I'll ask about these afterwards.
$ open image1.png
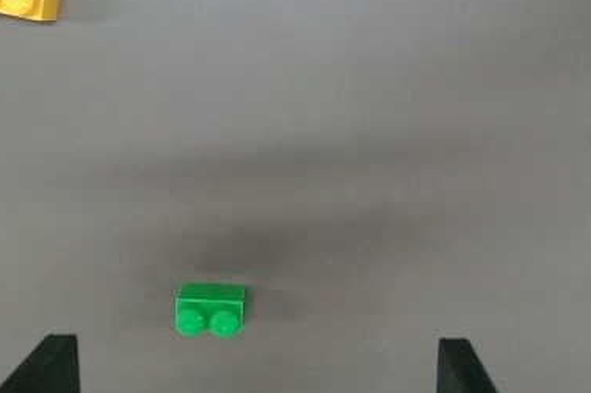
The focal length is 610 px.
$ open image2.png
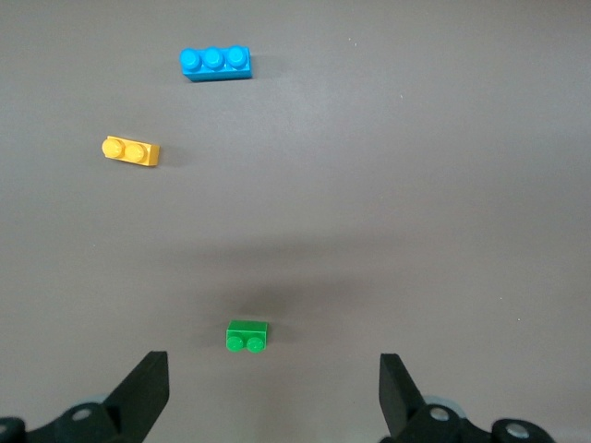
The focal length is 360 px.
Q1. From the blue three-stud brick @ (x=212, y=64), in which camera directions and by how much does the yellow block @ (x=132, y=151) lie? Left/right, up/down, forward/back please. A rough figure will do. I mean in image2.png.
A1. left: 12 centimeters, down: 11 centimeters, forward: 2 centimeters

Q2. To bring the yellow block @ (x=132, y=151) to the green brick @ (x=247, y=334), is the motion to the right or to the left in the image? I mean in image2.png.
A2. right

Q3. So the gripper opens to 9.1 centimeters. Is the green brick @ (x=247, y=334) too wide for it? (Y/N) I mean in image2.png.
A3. N

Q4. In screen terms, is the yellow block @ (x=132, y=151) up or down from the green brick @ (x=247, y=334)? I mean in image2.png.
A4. up

